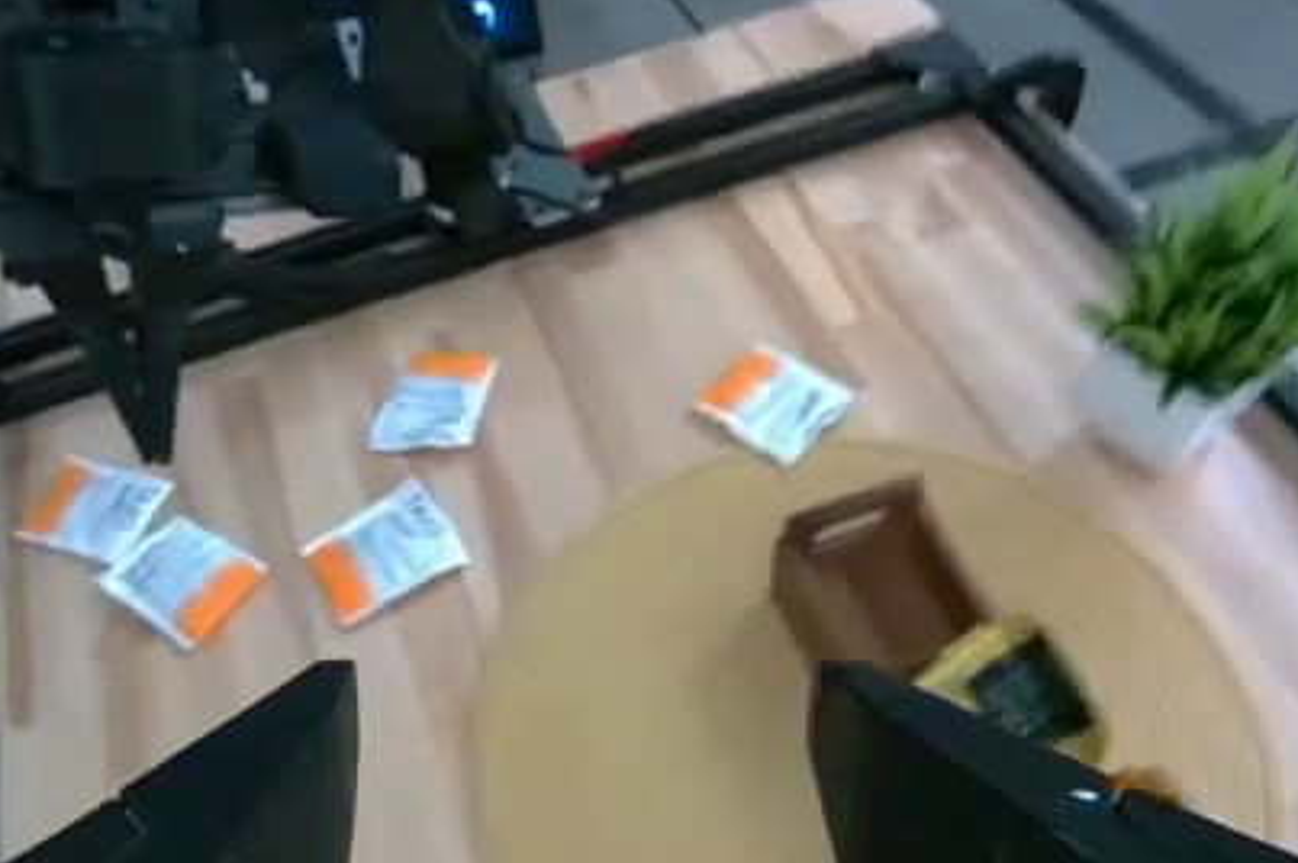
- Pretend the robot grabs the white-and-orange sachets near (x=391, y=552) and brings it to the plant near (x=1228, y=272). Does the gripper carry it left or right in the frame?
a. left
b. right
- b.
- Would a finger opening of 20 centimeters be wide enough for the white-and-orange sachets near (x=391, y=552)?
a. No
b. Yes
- b.
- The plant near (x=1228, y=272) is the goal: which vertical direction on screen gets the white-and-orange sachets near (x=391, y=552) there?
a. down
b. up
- b.
